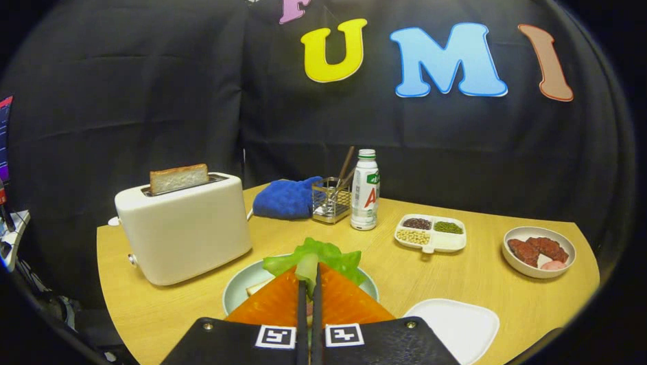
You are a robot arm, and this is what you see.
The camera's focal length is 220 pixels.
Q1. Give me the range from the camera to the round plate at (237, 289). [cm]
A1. 26.4

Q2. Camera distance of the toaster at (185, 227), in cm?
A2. 27.9

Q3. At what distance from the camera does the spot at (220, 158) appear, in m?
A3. 1.090

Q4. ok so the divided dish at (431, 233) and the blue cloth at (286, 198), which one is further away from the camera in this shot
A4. blue cloth

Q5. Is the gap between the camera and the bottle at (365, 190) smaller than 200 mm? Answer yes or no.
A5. no

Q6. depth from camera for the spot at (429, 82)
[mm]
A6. 570

